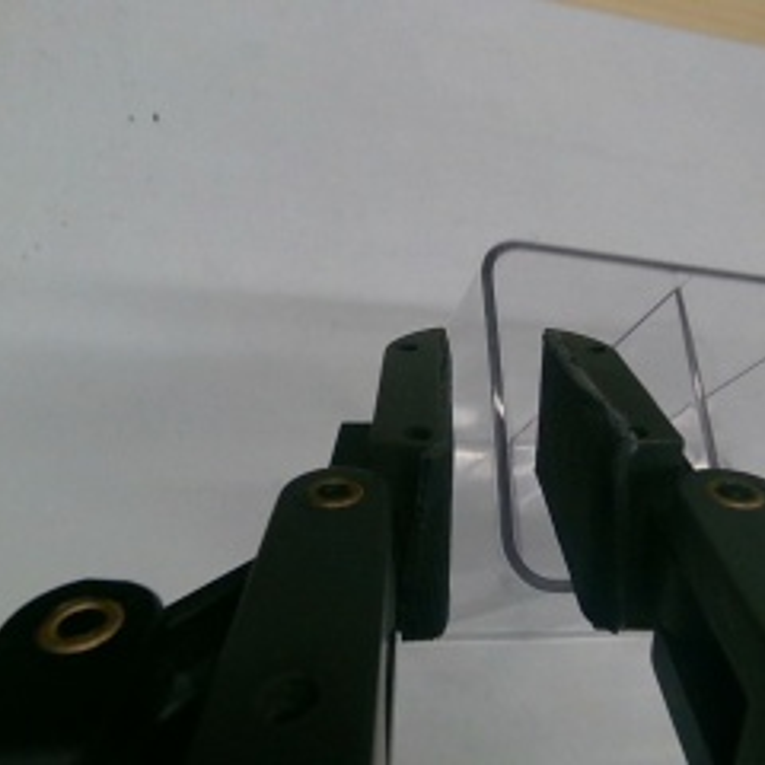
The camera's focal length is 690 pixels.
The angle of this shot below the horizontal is 64°.
